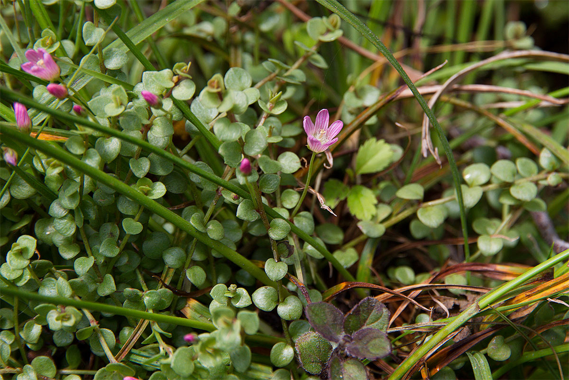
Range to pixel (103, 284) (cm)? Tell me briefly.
Close to 15.5 centimeters.

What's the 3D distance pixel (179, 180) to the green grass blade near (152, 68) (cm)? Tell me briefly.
3.4 centimeters

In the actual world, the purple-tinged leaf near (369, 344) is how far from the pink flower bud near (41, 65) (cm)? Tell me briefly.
Around 11.6 centimeters.

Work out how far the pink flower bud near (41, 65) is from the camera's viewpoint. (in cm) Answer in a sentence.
I'd estimate 14.6 centimeters.

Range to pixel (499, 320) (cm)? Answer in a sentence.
The camera is 16.9 centimeters from pixel (499, 320).

